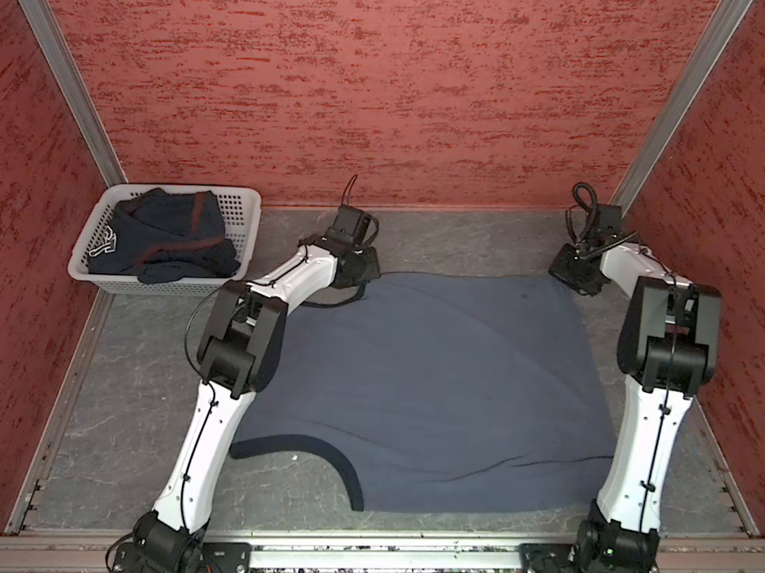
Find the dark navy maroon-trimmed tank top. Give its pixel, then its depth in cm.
(156, 234), 107.0 cm
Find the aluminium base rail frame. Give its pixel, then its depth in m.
(732, 572), 0.776 m
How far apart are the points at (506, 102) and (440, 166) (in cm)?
20.2
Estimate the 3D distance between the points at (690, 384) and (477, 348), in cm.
43.0
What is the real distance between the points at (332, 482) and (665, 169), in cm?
94.2
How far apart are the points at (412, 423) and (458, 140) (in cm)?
60.4
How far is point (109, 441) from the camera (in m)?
0.880
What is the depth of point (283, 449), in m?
0.859
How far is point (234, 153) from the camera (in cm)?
114.3
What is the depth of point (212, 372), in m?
0.664
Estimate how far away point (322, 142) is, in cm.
111.9
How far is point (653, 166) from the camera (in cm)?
114.4
